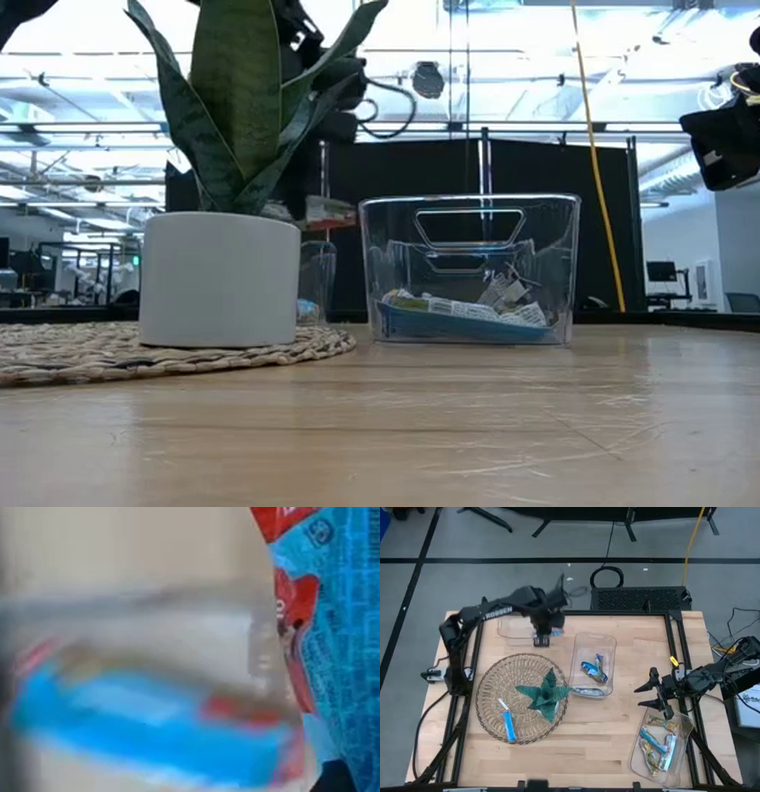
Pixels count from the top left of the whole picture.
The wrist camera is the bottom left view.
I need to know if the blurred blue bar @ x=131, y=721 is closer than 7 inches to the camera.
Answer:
no
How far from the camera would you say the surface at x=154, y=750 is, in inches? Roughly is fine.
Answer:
10 inches
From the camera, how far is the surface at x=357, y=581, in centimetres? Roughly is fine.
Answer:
8 centimetres
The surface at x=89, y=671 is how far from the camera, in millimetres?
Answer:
260 millimetres
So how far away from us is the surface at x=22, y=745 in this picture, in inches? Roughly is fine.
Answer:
11 inches
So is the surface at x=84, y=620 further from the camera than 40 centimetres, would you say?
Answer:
no
